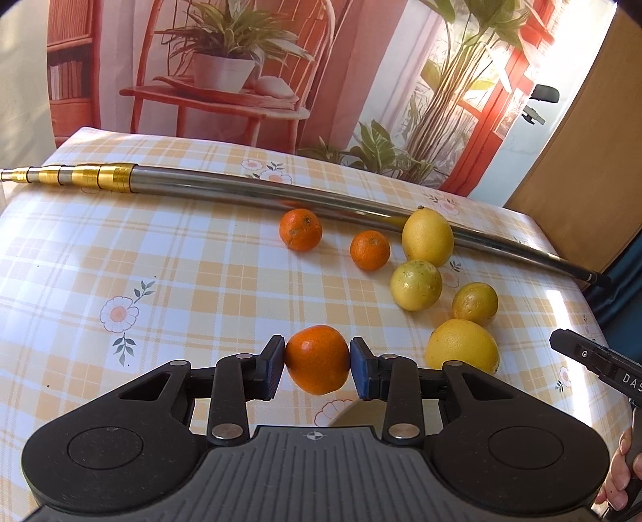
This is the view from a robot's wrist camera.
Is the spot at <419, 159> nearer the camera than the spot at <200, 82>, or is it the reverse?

Pretty sure it's the spot at <200, 82>.

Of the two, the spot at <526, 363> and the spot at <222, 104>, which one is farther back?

The spot at <222, 104> is the farther one.

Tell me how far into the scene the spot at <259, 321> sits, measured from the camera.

Maybe 21.6 centimeters.

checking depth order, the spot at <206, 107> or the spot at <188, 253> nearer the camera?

It looks like the spot at <188, 253> is nearer.

